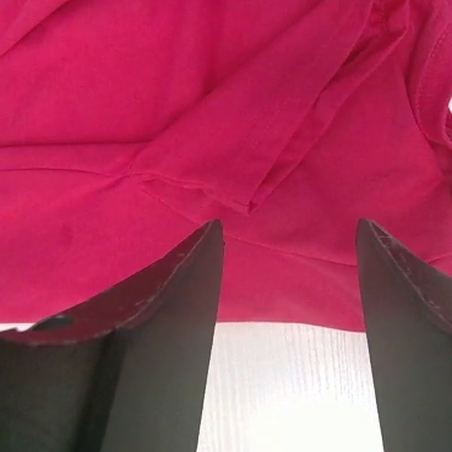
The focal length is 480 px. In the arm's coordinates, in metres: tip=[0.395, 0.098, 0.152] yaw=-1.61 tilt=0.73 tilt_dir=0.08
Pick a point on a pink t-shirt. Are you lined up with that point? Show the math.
Pink t-shirt: pixel (235, 49)
Where the gripper would land if it went straight down: (315, 170)
Gap right in the picture ~ -0.046 m
Gap up in the picture ~ 0.068 m
Picture right, in the arm's axes = (cos(yaw), sin(yaw)) = (cos(-1.61), sin(-1.61)) = (-0.039, -0.999)
Picture up, in the arm's axes = (-sin(yaw), cos(yaw)) = (0.999, -0.039)
Move = gap right * picture right + gap up * picture up = -0.046 * (-0.039, -0.999) + 0.068 * (0.999, -0.039) = (0.070, 0.043) m
Goal = tip + move = (0.395, 0.098) + (0.070, 0.043) = (0.465, 0.141) m
Length of the move = sqrt(0.070**2 + 0.043**2) = 0.082 m
Lined up (within 0.02 m)? 0.082 >= 0.02, so no
